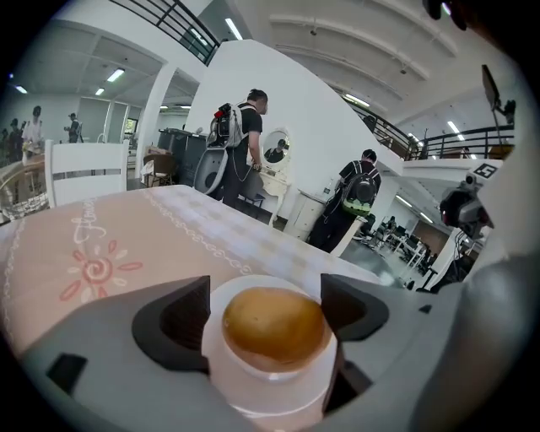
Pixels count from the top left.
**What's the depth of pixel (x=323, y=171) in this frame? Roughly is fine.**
Around 7 feet.

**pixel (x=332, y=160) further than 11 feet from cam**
No.

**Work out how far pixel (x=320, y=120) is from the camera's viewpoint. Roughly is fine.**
Around 6 feet.

